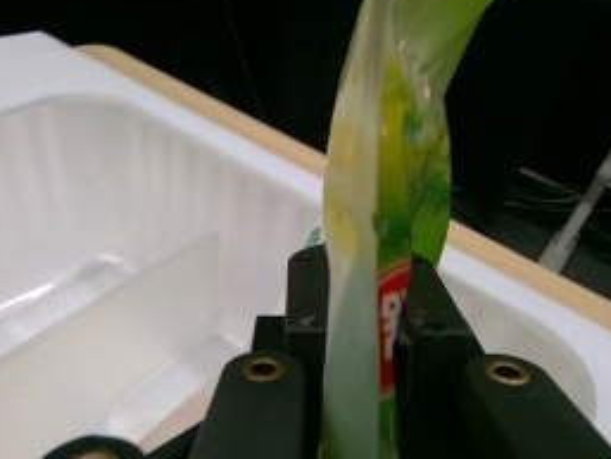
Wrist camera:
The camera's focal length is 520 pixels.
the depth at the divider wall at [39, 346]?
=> It's 0.165 m away.
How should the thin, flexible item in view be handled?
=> Grip it gently but firmly so that the thin plastic doesn't tear or slip.
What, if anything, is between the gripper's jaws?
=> A green and yellow plastic packet
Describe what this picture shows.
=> A black gripper holds a shiny green and yellow packet with a red label in front of a white divided bin, with a wooden edge and a dark background behind it.
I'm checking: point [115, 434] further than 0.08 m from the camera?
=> Yes.
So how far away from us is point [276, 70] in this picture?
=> About 1.412 m.
